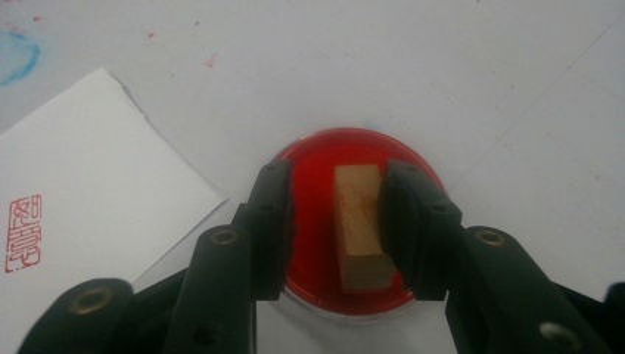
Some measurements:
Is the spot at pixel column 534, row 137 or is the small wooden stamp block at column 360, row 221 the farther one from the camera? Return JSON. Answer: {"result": "spot at pixel column 534, row 137"}
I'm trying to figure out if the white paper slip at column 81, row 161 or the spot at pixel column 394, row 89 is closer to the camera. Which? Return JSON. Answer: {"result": "white paper slip at column 81, row 161"}
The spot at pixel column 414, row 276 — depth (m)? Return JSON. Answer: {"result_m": 0.076}
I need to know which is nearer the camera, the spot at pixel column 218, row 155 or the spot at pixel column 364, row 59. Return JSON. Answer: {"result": "spot at pixel column 218, row 155"}
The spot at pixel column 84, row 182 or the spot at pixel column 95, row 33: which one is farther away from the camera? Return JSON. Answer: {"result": "spot at pixel column 95, row 33"}
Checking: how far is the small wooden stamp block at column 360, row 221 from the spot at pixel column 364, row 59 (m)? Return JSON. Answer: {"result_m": 0.119}
